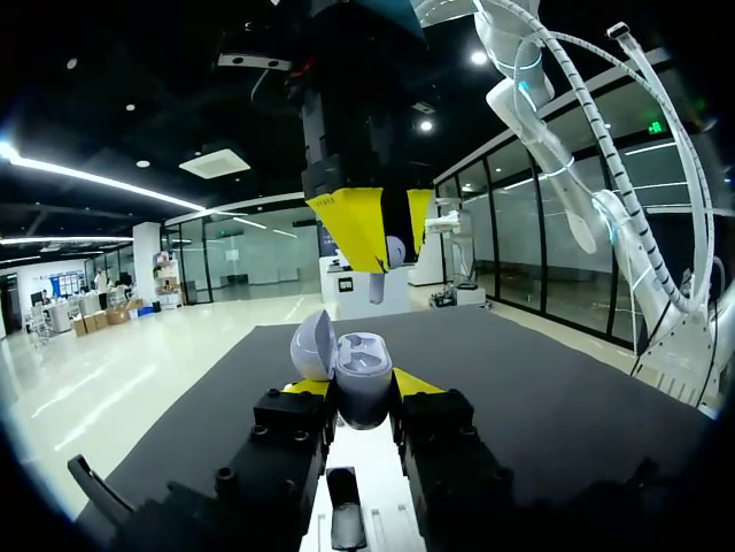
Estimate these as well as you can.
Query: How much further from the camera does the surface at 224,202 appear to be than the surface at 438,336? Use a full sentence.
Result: In this image, the surface at 224,202 is behind the surface at 438,336 by roughly 4.01m.
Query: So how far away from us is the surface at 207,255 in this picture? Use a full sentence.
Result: Seen from the camera, the surface at 207,255 lies at a depth of 4.63m.
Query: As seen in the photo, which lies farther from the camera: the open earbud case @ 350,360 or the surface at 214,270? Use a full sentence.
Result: In terms of distance to the camera, between the open earbud case @ 350,360 and the surface at 214,270 the larger belongs to the surface at 214,270.
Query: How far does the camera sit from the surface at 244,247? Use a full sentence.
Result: The picture puts the surface at 244,247 at a depth of 4.74m.
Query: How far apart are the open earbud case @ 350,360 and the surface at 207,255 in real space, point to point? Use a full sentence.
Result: Measured point to point, the open earbud case @ 350,360 and the surface at 207,255 are 5.91m apart.
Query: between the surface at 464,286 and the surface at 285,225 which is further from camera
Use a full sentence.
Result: In this photo, of the surface at 464,286 and the surface at 285,225, the more distant one is the surface at 285,225.
